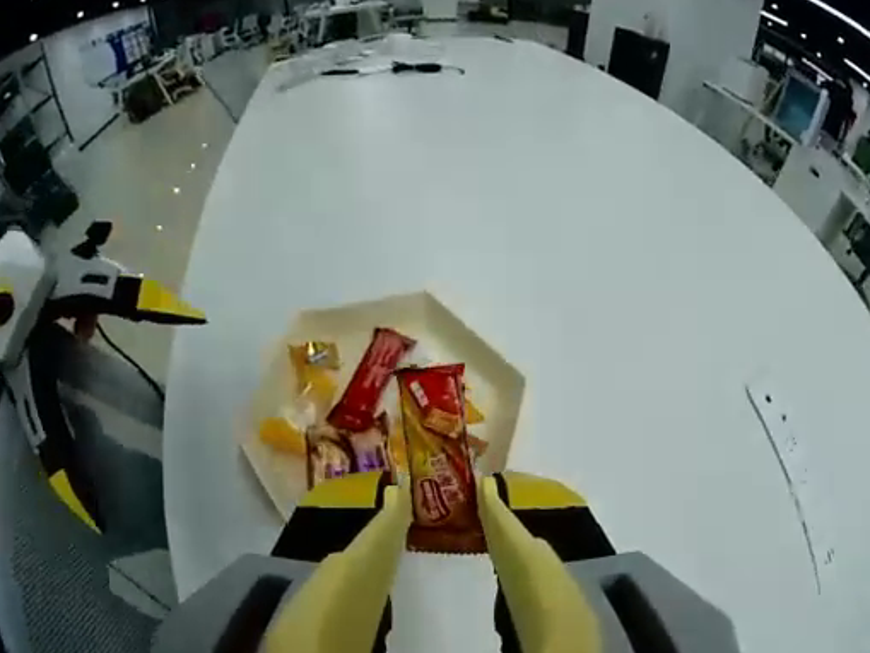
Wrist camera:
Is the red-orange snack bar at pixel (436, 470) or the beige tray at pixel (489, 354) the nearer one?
The red-orange snack bar.
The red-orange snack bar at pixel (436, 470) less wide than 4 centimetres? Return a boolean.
True
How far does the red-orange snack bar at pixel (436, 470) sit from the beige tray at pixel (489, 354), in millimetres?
157 millimetres.
